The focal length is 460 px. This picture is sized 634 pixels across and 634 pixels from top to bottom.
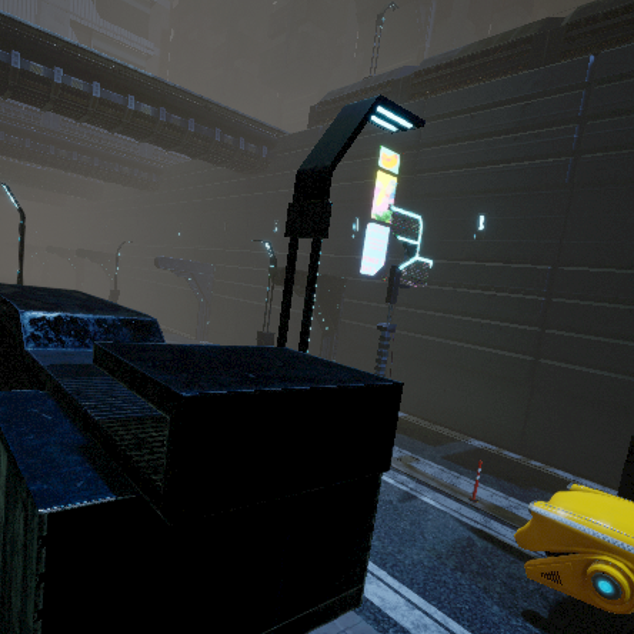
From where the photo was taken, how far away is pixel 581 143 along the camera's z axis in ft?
43.7

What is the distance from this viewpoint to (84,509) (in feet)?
5.19

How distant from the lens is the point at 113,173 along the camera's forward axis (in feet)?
113

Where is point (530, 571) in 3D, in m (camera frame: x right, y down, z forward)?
(3.10, 3.71, 6.20)

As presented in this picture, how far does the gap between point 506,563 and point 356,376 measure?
7.41m

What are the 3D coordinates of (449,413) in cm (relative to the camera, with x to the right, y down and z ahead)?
(480, 355, 1608)

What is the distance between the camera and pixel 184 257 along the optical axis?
1301 inches

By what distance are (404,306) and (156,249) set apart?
2534 cm

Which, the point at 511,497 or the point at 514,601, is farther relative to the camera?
the point at 511,497

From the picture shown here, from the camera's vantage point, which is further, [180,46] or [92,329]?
[180,46]

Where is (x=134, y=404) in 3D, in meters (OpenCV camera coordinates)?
(-0.97, 0.48, 2.47)

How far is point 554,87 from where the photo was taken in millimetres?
14041

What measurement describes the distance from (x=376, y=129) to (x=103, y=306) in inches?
680

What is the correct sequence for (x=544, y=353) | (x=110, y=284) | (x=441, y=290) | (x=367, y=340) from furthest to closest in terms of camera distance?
(x=110, y=284)
(x=367, y=340)
(x=441, y=290)
(x=544, y=353)

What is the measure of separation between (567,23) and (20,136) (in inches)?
1233

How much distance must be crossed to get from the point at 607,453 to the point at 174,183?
3224 centimetres

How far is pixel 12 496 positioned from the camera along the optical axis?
189cm

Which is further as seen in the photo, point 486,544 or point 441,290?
point 441,290

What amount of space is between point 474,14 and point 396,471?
1491 inches

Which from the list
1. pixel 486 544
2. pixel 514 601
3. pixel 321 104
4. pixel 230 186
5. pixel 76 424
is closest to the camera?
pixel 76 424

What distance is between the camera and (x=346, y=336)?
66.0ft

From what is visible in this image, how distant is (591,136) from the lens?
42.9 ft

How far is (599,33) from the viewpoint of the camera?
45.6 ft
